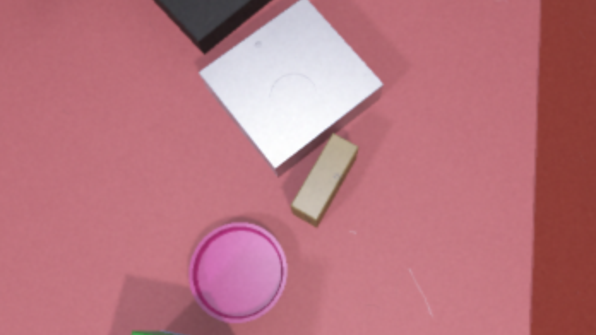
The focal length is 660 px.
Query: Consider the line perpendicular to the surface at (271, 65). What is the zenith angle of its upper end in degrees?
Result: approx. 0°
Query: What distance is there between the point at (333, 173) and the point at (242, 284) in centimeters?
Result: approx. 9.5 centimeters
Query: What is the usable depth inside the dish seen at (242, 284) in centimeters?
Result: approx. 0.9 centimeters
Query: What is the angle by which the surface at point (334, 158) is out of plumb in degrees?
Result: approx. 90°
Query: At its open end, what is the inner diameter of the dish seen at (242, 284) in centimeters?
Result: approx. 5.9 centimeters
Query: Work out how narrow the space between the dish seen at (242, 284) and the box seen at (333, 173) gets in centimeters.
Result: approx. 2.0 centimeters
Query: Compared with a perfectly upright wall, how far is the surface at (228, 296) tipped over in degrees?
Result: approx. 90°
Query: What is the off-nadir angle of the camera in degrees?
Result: approx. 14°
